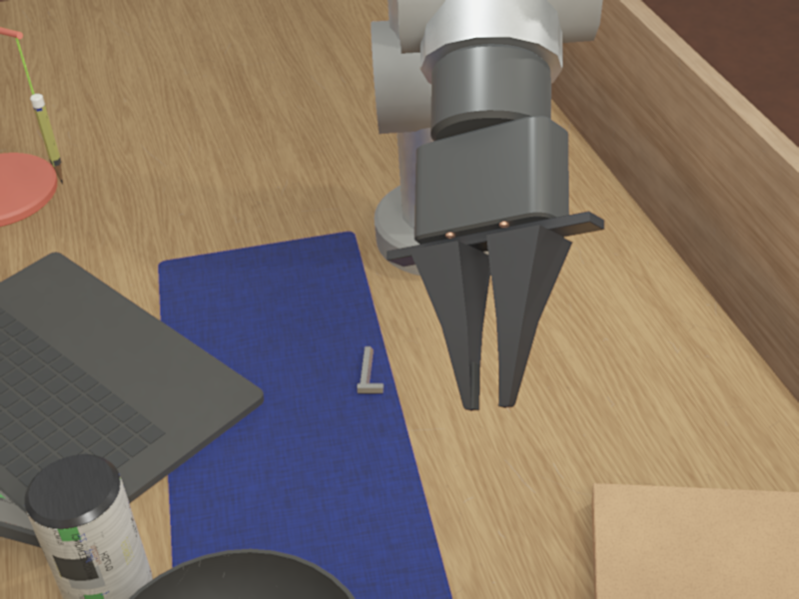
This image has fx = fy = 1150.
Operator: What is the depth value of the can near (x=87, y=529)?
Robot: Around 77.5 centimetres.
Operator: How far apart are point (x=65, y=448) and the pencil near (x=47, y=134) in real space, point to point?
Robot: Around 31.4 centimetres.
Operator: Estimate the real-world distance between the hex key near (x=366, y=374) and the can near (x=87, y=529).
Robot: Around 31.5 centimetres.
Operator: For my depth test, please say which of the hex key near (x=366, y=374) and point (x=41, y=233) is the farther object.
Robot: Point (x=41, y=233).
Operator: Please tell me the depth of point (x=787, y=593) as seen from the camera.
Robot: Around 80.7 centimetres.
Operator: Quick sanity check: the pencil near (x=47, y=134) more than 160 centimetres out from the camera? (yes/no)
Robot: No.
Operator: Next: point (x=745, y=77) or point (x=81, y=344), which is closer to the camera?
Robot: Point (x=81, y=344).
